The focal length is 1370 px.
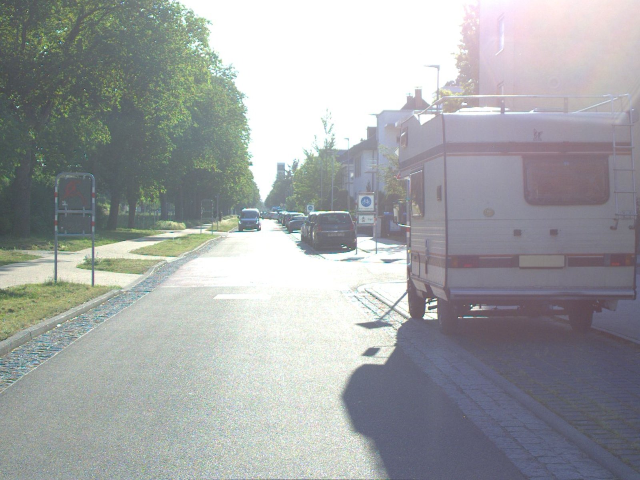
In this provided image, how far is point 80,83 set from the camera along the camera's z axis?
46244mm

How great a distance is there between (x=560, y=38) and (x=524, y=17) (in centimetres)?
167

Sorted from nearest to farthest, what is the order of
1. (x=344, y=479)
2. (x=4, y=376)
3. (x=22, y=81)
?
(x=344, y=479)
(x=4, y=376)
(x=22, y=81)

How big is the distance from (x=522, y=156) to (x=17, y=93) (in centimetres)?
2702

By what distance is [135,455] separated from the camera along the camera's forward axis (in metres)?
8.75

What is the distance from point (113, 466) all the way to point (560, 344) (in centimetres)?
837

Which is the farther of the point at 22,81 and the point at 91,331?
the point at 22,81

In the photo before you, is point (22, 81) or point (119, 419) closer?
point (119, 419)

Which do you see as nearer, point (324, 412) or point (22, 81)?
point (324, 412)

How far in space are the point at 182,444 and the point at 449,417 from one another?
243 centimetres

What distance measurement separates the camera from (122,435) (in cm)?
937

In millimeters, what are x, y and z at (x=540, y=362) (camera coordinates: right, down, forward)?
(2260, 1243, 14085)

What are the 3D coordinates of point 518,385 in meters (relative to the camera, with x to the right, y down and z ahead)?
(1.79, 1.30, 12.39)

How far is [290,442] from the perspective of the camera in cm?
913

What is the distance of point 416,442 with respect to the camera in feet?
30.6

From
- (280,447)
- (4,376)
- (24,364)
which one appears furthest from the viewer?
(24,364)

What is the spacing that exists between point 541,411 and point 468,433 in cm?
120

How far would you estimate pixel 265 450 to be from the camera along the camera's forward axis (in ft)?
29.1

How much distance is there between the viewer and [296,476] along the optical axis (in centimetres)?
808

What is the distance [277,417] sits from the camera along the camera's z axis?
1015cm

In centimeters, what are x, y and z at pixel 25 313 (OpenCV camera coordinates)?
(-418, 103, 1938)

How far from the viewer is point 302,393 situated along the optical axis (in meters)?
11.5

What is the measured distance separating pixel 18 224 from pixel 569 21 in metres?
22.9
